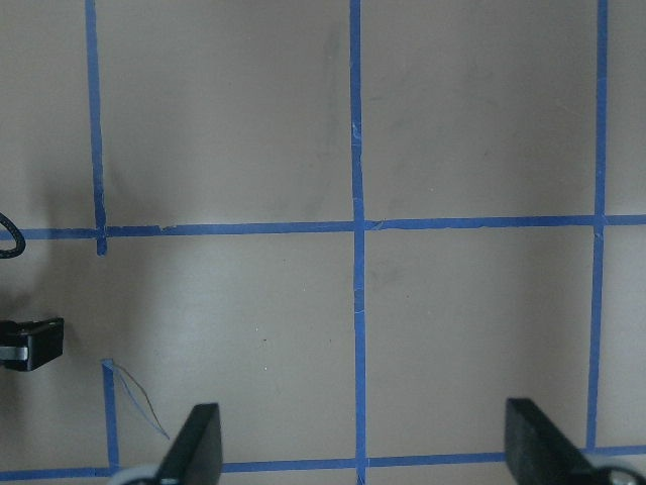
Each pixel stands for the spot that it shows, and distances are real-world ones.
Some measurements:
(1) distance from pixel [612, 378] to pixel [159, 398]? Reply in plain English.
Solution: The distance of pixel [612, 378] from pixel [159, 398] is about 0.456 metres.
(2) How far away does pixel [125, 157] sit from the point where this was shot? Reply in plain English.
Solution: In camera coordinates, pixel [125, 157] has a depth of 0.440 metres.
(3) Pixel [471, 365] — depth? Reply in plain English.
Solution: The camera depth at pixel [471, 365] is 0.470 metres.
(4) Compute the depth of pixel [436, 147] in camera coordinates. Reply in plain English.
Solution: The photo places pixel [436, 147] at a depth of 0.450 metres.
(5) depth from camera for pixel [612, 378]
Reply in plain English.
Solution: Seen from the camera, pixel [612, 378] lies at a depth of 0.477 metres.
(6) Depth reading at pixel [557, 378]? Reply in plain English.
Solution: Pixel [557, 378] sits 0.474 metres from the camera.
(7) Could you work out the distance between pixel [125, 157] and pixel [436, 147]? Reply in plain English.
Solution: As the crow flies, pixel [125, 157] to pixel [436, 147] is 0.294 metres.
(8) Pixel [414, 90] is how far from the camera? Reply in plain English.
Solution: From the viewpoint of this photo, pixel [414, 90] is 0.444 metres away.
